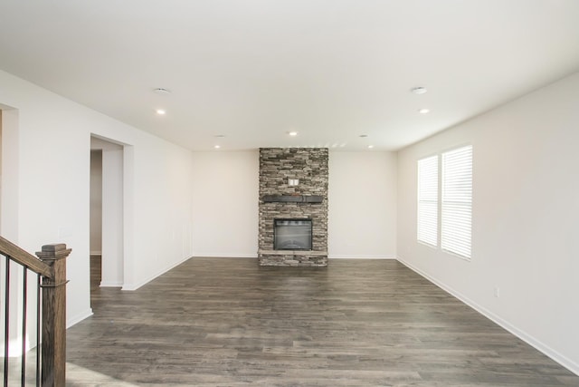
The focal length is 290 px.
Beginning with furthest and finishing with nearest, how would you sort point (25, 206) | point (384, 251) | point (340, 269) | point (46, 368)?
point (384, 251), point (340, 269), point (25, 206), point (46, 368)

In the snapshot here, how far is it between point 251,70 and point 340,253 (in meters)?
5.40

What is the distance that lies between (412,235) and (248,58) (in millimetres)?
5177

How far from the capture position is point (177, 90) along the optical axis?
2904 millimetres

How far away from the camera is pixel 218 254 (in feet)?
23.0

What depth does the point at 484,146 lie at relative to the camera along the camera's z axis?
371 centimetres

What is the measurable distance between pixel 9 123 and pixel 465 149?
17.8 feet

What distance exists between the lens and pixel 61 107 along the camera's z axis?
3.14 meters

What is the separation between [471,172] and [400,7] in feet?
10.3

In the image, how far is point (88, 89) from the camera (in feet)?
9.54

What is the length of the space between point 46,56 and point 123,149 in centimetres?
258

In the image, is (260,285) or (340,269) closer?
(260,285)

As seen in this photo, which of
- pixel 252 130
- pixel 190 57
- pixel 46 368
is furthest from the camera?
pixel 252 130

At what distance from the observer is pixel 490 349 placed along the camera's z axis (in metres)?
2.82

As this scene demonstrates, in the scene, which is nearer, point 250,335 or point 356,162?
point 250,335

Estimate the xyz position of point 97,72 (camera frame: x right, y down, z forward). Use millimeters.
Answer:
(-1668, -1052, 2486)

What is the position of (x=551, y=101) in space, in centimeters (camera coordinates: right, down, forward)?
(250, -87, 274)

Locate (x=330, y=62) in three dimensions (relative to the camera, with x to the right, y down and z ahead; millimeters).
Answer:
(328, -1039, 2285)

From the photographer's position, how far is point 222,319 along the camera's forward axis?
137 inches

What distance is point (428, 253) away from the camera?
17.3 ft

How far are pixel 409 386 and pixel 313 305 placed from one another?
1766 mm

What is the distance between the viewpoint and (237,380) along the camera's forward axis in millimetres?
2330
